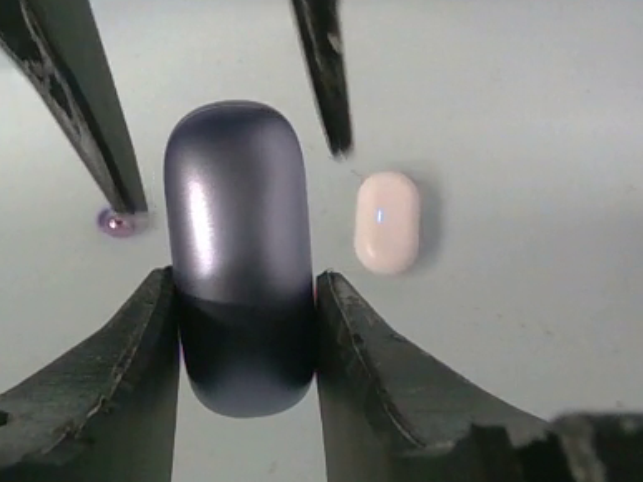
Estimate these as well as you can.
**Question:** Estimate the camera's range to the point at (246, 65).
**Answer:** approximately 19.6 inches

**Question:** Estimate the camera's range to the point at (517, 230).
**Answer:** approximately 19.0 inches

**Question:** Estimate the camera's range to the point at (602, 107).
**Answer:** approximately 20.6 inches

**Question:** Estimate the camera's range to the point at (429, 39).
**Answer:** approximately 20.6 inches

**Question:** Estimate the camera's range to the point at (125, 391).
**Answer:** approximately 3.1 inches

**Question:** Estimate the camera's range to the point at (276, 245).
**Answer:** approximately 5.1 inches

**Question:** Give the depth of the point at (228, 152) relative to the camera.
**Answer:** approximately 4.9 inches

